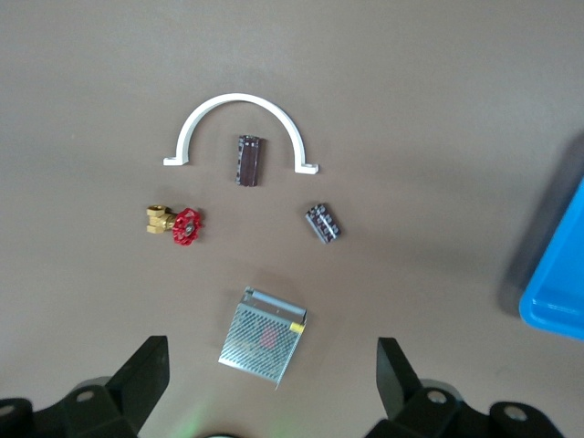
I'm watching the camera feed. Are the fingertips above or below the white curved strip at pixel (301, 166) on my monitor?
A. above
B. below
B.

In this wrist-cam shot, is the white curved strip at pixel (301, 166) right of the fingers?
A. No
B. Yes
B.

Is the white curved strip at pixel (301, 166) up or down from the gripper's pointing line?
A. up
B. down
A.

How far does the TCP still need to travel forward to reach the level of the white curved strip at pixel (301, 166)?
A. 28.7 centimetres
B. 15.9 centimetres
A.

